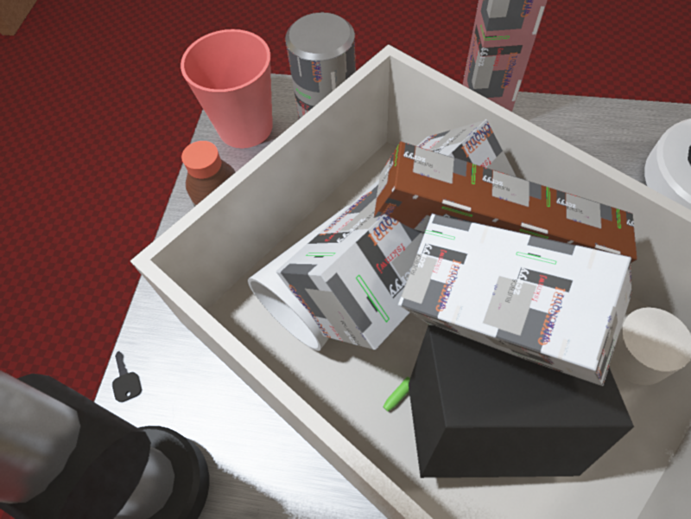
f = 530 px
Of point (688, 206) and the box @ (496, 202), the one farther from the camera is point (688, 206).
The camera sees the cylinder @ (650, 347) at a depth of 42.6 cm.
From the viewpoint of this photo, the key @ (125, 381) is 47.1 cm away.
Point (36, 512) lies at roughly 25.6 cm from the camera.
The distance separating the cylinder @ (650, 347) and the box @ (496, 202) is roughly 19.1 cm.
In this image, the depth of point (676, 252) is roughly 41.8 cm.
The estimated depth of point (161, 431) from the camera is 41.8 cm.
